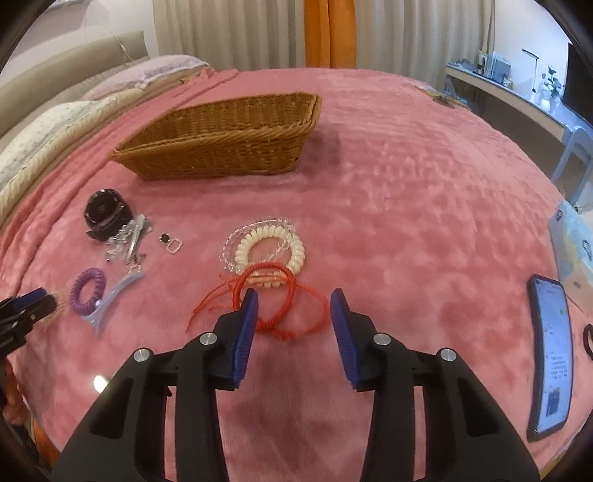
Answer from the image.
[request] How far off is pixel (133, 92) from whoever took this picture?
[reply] 57.1 centimeters
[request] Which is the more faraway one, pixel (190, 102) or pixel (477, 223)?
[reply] Pixel (190, 102)
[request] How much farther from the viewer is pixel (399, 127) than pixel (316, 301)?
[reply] 20.2 centimeters
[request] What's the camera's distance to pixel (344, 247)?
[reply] 17.4 centimeters
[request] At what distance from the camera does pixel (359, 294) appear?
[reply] 14.6 centimeters
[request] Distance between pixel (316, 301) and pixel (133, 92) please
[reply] 98.2 centimeters
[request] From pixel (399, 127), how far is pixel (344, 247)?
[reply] 31.2 centimeters
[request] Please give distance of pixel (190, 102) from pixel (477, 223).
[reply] 81.6 centimeters
